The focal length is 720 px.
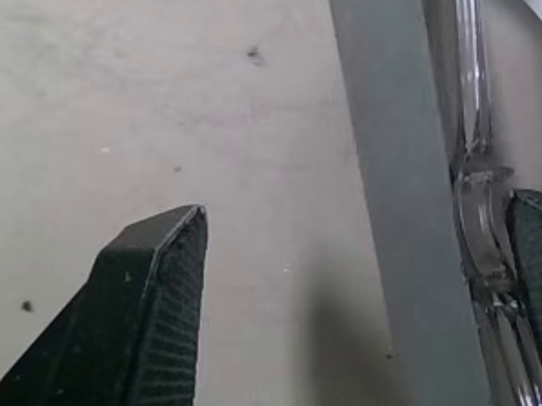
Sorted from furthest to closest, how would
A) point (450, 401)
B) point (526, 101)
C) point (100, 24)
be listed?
point (100, 24), point (526, 101), point (450, 401)

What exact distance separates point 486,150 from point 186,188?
57 millimetres

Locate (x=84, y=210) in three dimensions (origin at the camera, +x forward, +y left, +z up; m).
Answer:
(0.140, 0.036, -0.001)

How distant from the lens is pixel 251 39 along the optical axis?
14.2 centimetres

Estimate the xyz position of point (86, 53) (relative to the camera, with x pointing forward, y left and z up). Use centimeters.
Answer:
(14.8, 3.8, 3.1)

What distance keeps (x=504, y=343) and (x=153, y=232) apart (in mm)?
49

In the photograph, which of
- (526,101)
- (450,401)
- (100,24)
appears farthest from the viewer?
(100,24)

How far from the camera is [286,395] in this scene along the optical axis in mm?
121

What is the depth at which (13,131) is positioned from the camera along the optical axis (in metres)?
0.145

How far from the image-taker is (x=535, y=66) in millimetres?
120

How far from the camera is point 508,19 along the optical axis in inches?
4.82

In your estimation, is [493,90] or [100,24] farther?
[100,24]

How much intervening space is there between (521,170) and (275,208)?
0.143ft

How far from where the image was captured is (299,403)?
0.394 feet

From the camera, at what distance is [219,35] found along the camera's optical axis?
144 mm

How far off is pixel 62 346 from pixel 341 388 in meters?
0.061

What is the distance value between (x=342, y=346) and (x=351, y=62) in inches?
1.84

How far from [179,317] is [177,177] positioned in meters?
0.052

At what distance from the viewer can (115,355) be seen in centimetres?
6.8

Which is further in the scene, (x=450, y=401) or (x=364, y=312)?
(x=364, y=312)

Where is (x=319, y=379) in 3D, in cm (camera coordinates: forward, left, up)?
(12.0, -0.8, -2.9)

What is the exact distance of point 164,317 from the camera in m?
0.077

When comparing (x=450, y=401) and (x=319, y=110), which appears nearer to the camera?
(x=450, y=401)
